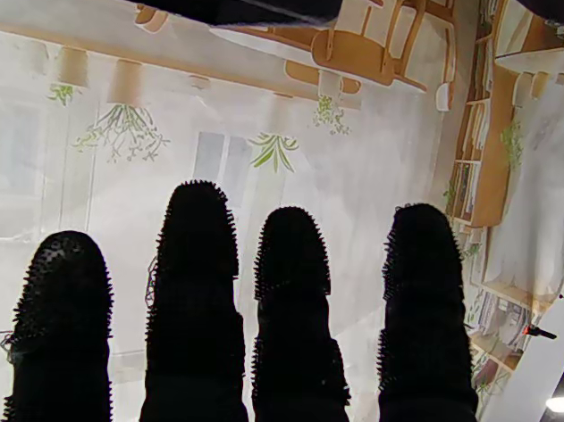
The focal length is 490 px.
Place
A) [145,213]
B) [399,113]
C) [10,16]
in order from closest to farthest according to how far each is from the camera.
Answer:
[10,16], [145,213], [399,113]

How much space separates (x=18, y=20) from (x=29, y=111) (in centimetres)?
8.9

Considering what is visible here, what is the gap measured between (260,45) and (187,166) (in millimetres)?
184

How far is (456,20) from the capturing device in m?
0.868

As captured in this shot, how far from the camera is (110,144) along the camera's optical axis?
0.562m

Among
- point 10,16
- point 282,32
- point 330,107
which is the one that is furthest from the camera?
point 330,107

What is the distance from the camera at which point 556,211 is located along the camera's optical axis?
1.295 meters

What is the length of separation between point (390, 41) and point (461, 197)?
0.383 metres

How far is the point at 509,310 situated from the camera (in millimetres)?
1295

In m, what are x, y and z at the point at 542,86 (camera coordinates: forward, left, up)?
(1.139, -0.614, 0.293)

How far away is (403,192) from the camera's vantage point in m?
0.875

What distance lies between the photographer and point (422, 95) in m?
0.852

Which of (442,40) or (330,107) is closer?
(330,107)

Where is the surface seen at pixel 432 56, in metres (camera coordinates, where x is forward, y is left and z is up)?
(0.847, -0.262, 0.269)

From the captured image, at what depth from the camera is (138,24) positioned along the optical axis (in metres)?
0.550

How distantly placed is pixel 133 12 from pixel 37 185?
217 millimetres

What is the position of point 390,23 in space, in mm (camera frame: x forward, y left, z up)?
(768, -171, 295)

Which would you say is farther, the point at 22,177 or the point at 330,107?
the point at 330,107

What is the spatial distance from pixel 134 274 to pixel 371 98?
44.8 centimetres

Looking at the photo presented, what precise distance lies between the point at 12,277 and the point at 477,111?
2.815ft

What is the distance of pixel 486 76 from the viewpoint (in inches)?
38.07

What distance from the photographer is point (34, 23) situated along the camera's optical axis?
0.498m

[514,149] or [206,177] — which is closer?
[206,177]
